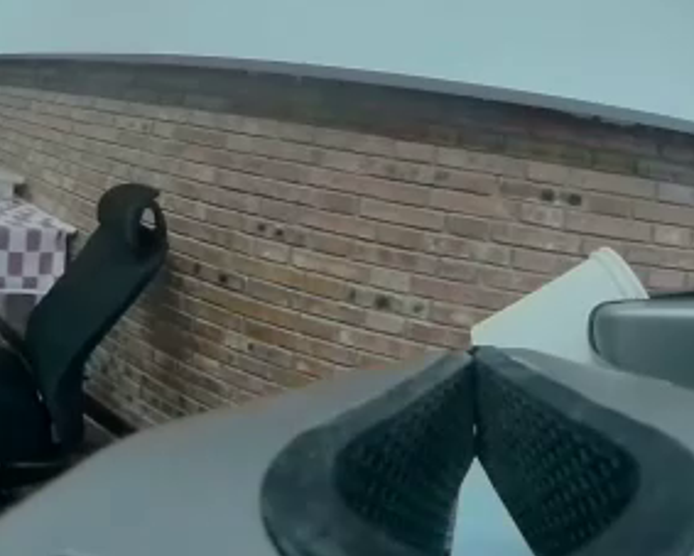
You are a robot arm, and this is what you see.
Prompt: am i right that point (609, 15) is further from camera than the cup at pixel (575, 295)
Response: yes

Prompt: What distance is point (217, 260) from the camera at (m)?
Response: 1.208 m

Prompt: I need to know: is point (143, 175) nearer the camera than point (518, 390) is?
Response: no

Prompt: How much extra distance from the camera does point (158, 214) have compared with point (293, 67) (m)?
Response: 0.178 m

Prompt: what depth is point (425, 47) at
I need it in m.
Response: 0.761 m

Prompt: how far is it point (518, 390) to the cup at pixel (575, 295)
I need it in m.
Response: 0.079 m

